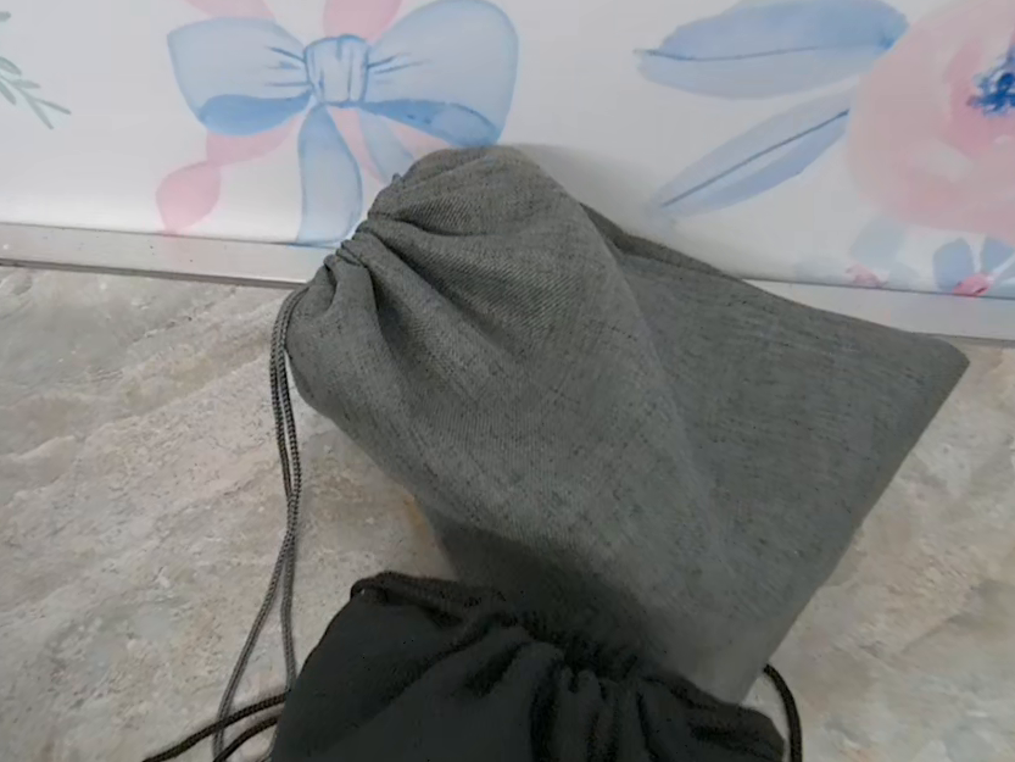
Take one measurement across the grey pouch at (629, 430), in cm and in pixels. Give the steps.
Actual size ~ 19.1 cm
Endpoints: (306, 286), (855, 531)
Apparent size = sqrt((855 - 306)**2 + (531 - 286)**2) = 601 px
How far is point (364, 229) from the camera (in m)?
0.287
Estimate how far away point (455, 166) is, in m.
0.291
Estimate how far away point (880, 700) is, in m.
0.288
